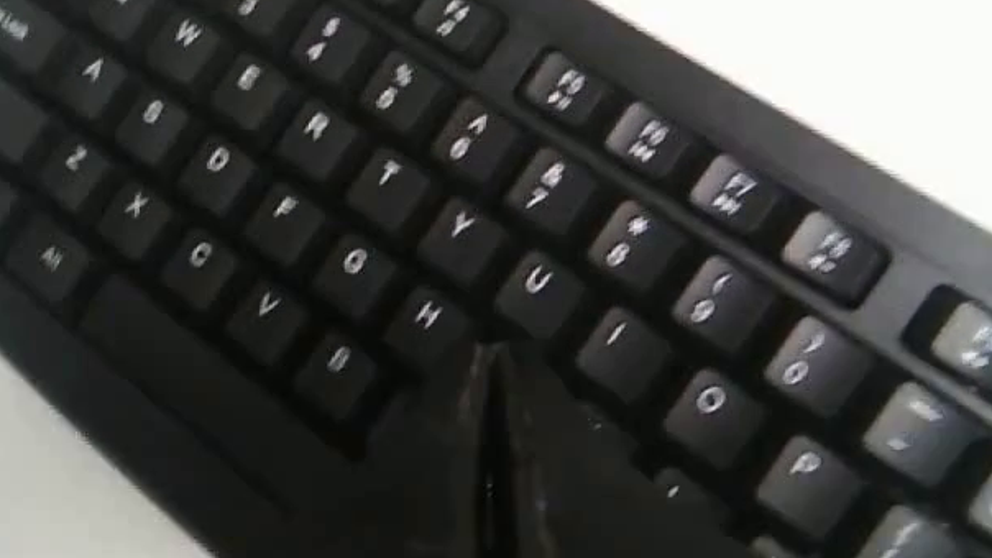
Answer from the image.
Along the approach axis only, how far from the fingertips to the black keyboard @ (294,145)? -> Close to 0.066 m.
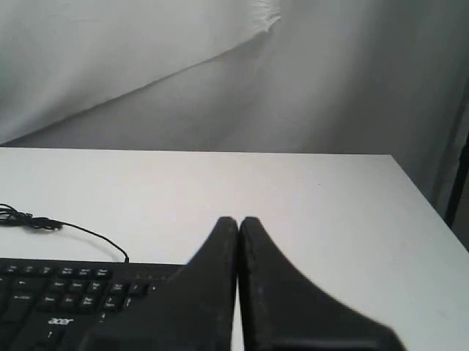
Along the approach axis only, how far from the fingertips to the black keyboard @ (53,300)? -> Close to 0.195 m.
